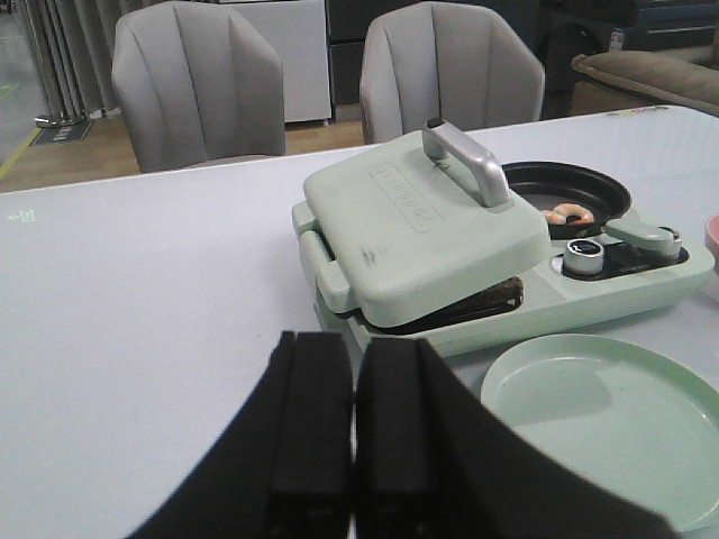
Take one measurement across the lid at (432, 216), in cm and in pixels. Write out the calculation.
Real size: about 19.9 cm
Opposite edges: (305, 272), (506, 184)
Size in the image = sqrt((506 - 305)^2 + (272 - 184)^2) = 219 px
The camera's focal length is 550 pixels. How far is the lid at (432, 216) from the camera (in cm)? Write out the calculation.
Distance = focal length * real size / size in the image = 550 * 19.9 / 219 = 50.0 cm
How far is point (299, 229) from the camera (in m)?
0.557
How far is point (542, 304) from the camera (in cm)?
46.4
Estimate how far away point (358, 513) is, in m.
0.083
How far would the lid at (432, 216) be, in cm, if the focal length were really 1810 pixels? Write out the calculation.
Distance = focal length * real size / size in the image = 1810 * 19.9 / 219 = 164.5 cm
